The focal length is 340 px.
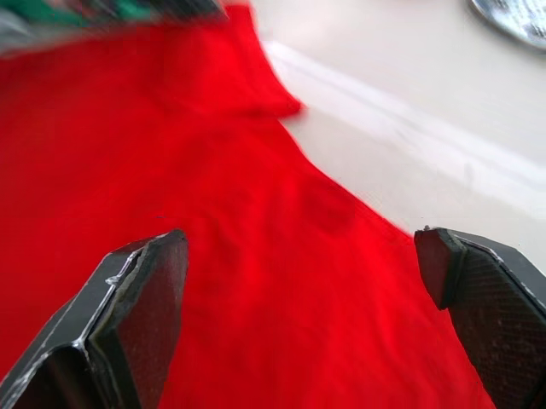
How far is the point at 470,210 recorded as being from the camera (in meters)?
0.191

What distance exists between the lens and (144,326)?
6.5cm

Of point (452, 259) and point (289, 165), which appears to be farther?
point (289, 165)

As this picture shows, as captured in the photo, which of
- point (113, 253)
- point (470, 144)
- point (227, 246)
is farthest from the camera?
point (470, 144)

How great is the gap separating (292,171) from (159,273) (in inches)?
5.27

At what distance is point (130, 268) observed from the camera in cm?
6.8

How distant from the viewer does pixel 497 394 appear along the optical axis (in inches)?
2.67

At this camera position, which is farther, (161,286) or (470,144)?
(470,144)

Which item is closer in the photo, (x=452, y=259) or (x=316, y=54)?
(x=452, y=259)

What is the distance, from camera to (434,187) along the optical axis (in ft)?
0.648

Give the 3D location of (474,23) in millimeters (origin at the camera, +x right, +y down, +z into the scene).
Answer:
(194, -172, 315)

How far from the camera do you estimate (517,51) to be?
0.964 ft

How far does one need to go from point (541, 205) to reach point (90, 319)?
239 mm

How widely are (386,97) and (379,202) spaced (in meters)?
0.096

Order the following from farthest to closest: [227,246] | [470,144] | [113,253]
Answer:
[470,144] > [227,246] > [113,253]

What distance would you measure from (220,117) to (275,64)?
0.229 ft

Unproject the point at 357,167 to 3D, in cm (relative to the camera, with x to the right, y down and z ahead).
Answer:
(5.1, -2.1, 20.0)

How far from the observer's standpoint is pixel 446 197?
7.66 inches

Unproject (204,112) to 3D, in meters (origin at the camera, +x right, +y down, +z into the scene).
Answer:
(-0.045, -0.060, 0.220)

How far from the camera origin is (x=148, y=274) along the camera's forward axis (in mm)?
68

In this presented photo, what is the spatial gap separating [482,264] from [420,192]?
0.131 m

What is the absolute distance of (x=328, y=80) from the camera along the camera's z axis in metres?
0.245

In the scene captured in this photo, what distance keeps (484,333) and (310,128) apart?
0.543 feet
